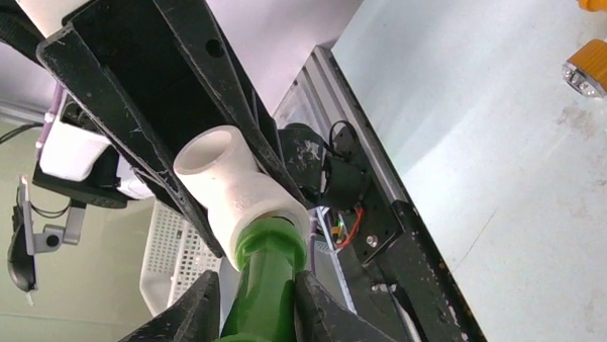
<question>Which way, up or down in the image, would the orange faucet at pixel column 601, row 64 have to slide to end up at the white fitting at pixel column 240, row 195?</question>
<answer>down</answer>
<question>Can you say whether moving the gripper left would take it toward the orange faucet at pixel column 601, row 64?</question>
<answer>no</answer>
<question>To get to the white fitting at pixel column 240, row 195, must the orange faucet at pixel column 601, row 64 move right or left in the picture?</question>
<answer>left</answer>
